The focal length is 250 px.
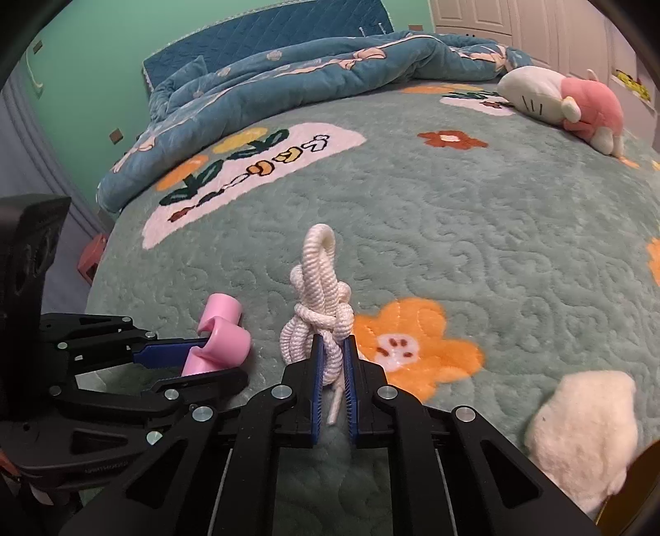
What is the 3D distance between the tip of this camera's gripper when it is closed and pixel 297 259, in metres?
0.08

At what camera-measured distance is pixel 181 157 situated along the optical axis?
425 millimetres

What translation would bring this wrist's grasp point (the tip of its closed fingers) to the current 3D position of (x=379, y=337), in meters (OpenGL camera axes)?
(0.026, 0.005, -0.006)

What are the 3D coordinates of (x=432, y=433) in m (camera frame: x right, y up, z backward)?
(0.031, -0.046, -0.062)

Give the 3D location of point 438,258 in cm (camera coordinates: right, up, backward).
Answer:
(7.1, 1.4, -15.6)

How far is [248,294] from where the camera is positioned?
173 millimetres

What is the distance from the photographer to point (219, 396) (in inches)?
4.39

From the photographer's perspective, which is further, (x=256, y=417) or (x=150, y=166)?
(x=150, y=166)

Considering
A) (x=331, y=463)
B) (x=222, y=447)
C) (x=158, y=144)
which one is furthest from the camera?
(x=158, y=144)

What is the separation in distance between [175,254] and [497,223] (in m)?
0.29

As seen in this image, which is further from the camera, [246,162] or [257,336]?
[246,162]

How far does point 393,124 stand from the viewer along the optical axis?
1.018 feet

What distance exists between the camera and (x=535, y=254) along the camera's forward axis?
0.441ft

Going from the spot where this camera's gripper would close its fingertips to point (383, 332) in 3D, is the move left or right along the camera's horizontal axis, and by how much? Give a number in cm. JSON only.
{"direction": "right", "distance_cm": 2.9}

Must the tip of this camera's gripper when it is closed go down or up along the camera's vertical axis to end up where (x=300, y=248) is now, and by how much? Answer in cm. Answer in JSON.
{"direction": "up", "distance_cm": 6.0}

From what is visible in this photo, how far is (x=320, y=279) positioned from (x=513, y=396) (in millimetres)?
115

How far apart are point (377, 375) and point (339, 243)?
111mm

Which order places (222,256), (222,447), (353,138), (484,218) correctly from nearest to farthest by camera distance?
(222,447), (484,218), (222,256), (353,138)

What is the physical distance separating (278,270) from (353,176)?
125 mm

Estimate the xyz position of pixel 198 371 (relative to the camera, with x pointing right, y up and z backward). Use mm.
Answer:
(-72, -51, -121)

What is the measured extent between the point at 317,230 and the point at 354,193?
117 mm

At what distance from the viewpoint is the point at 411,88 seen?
46.2cm

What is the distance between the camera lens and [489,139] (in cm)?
24.5

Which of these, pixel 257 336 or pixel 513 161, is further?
pixel 513 161

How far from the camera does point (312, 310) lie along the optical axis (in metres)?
0.12

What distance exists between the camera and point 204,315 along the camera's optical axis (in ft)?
0.49

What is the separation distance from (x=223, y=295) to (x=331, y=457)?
0.12 metres
